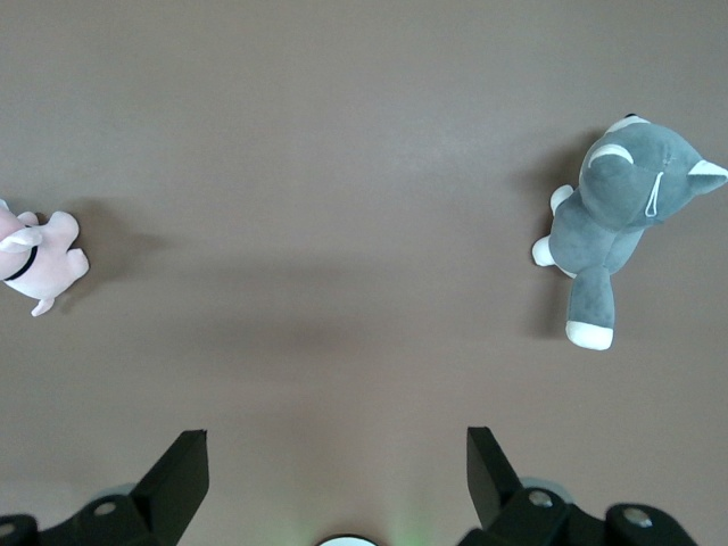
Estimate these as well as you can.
the depth at pixel 296,294 (metres)? Just the number. -> 0.633
Does pixel 36,419 sit beyond the 1.3 m mark from the camera? Answer yes or no. -> no
Range to pixel 423,127 (metres)? Just the number. -> 0.586
Give an estimate of the distance between pixel 296,294 and pixel 423,127. Report lengths in metres. Just the number. -> 0.289
How far apart, point to point, are pixel 36,419 and pixel 499,297 (metres)? Just the number. -> 0.735
